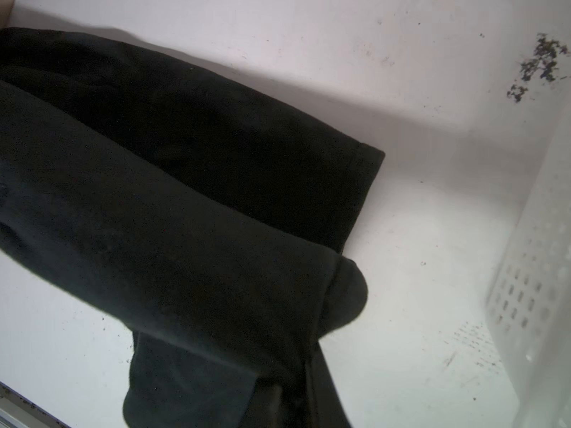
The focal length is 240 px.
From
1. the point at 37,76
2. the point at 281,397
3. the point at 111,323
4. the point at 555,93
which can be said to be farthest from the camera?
the point at 111,323

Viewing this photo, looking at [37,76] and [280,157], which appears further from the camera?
[37,76]

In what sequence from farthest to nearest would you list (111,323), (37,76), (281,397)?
(111,323)
(37,76)
(281,397)

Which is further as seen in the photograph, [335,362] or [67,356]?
[67,356]

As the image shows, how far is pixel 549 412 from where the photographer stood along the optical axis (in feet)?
0.312

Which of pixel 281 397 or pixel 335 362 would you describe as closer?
pixel 281 397

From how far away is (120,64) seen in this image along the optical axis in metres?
0.221

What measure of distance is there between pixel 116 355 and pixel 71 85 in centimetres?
26.1

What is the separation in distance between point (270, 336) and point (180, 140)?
0.189 meters

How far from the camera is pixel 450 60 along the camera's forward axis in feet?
0.590

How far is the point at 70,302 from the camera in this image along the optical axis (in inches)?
11.20

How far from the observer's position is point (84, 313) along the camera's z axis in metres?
0.281

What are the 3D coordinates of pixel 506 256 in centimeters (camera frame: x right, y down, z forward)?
(17.2, 3.1, 18.0)

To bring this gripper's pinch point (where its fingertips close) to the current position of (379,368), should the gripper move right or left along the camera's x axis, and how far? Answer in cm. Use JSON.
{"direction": "right", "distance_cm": 8.1}

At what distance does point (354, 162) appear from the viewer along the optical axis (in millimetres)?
186

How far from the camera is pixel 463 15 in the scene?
0.175 meters

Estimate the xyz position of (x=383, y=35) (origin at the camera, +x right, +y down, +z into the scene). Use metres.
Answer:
(0.080, -0.135, 0.189)

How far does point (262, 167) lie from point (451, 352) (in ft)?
0.708

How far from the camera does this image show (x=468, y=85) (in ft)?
0.586

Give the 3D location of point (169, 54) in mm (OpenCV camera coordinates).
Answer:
(-110, -143, 231)

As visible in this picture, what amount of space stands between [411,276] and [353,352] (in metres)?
0.083

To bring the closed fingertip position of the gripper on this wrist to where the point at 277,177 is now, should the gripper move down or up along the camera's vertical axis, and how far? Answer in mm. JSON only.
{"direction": "up", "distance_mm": 78}

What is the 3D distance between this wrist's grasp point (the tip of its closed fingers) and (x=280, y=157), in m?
0.140

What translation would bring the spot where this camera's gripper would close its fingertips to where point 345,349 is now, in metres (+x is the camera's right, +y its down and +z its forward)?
(0.052, 0.066, 0.123)

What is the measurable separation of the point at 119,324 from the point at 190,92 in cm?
24.2

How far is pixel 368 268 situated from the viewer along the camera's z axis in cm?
20.7

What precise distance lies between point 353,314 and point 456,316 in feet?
0.443
